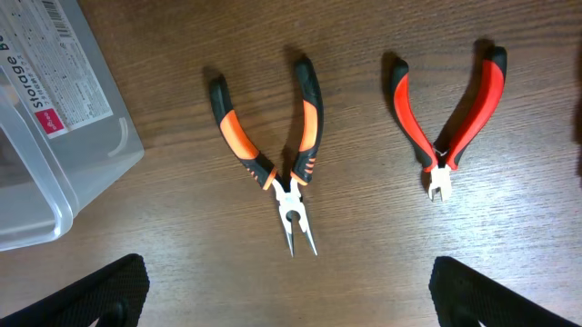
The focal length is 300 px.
(1) An arrow drawn on the photo from the pliers at [261, 168] to the white label at [37, 24] points which way horizontally, left or right?
Solution: left
(2) To narrow the gap between the white label at [37, 24] and the pliers at [261, 168] by nudging only the pliers at [261, 168], which side of the pliers at [261, 168] do you touch, right or left, in the camera's view?
Solution: right
